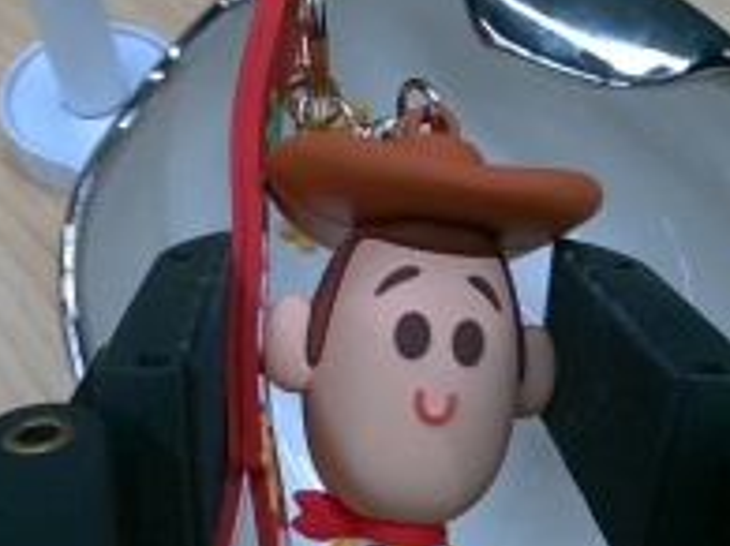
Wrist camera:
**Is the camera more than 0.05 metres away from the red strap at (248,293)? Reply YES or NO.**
YES

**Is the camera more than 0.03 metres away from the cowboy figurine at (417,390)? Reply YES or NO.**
YES

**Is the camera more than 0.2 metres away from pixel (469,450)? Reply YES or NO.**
NO

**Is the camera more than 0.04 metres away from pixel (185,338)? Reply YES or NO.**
YES

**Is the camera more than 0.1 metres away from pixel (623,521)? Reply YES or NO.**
NO

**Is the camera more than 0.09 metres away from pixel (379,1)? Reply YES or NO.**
YES

